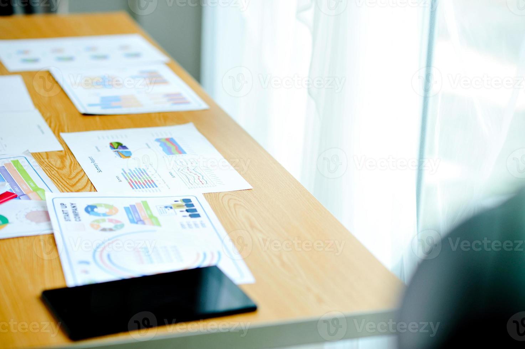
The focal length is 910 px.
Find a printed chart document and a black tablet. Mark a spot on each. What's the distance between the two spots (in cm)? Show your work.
Printed chart document: pixel (138, 236), depth ~ 143.0 cm
Black tablet: pixel (146, 303), depth ~ 127.0 cm
Difference in the image plane ~ 8.7 cm
Depth difference = 143.0 - 127.0 = 16.0 cm
Total distance = sqrt(difference in the image plane**2 + depth difference**2) = sqrt(8.7**2 + 16.0**2) = 18.2 cm
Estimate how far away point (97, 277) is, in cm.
132.1
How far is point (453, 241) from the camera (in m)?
0.96
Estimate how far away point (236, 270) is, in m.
1.36
